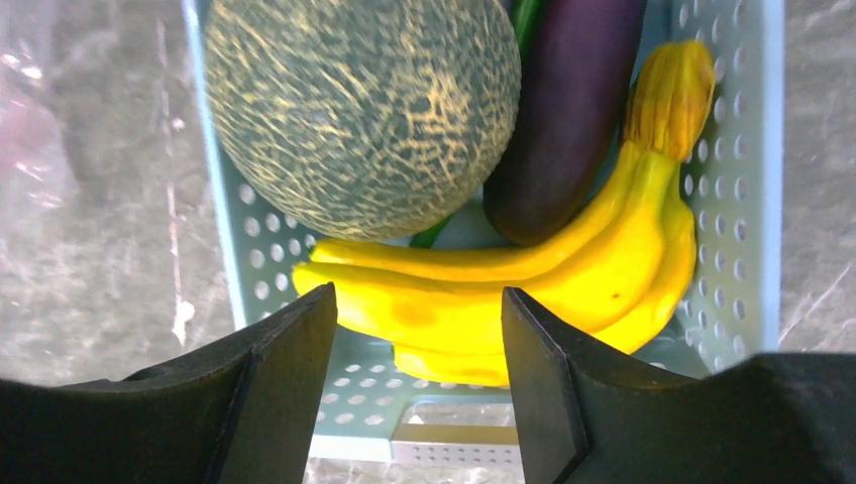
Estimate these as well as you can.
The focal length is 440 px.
The bananas at (x=574, y=277) sits 6.9 cm from the gripper's fingertips.
With the gripper as reference, the blue basket at (x=752, y=203) sits to the right.
Relative to the camera, the blue basket at (x=752, y=203) sits at a depth of 15.1 cm.
